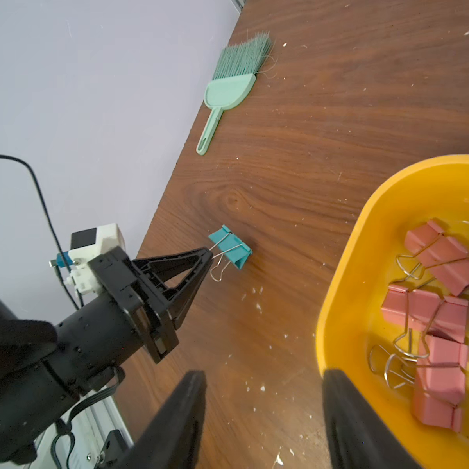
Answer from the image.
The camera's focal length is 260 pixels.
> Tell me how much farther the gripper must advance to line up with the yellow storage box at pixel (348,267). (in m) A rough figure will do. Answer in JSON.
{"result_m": 0.10}
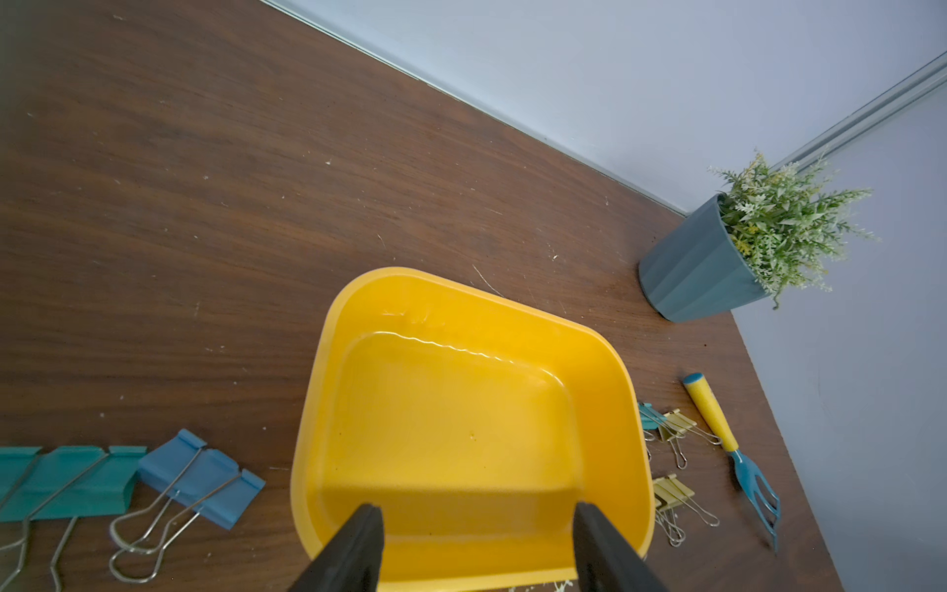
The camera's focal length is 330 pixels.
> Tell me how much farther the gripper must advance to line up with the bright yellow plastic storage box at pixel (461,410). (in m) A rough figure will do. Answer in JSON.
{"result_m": 0.15}
